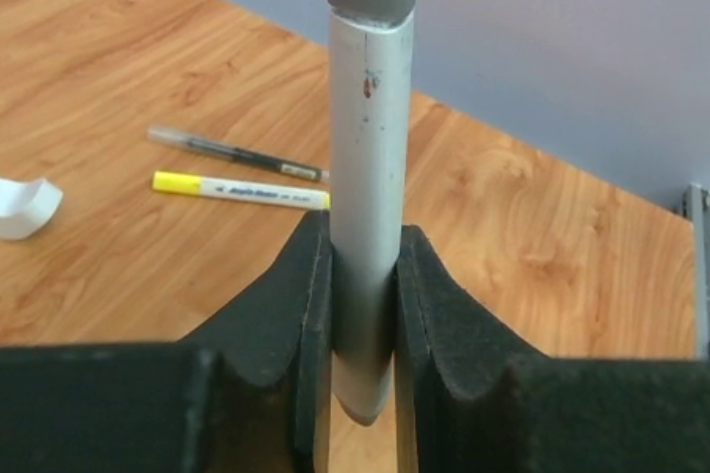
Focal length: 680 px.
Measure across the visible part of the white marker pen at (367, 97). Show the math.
True size ~ 1.1 cm
Edges: (331, 97), (409, 97)
Size in the image = 409 - 331 = 78 px
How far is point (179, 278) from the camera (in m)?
0.40
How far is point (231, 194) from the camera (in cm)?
45.8
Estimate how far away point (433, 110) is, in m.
0.64
